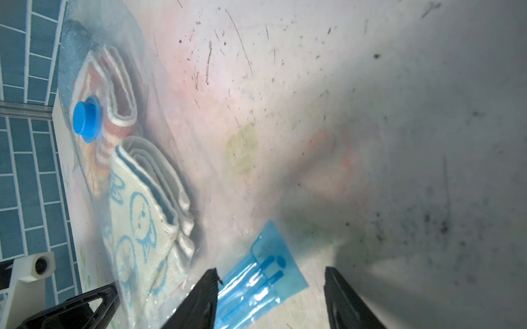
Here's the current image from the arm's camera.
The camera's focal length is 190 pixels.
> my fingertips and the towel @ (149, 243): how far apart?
Roughly 132 mm
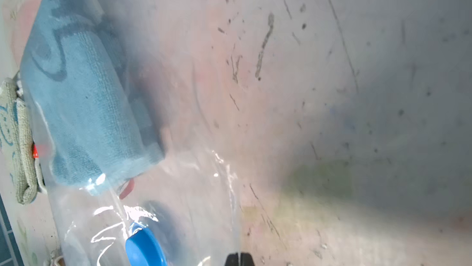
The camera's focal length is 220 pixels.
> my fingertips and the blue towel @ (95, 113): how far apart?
Roughly 127 mm
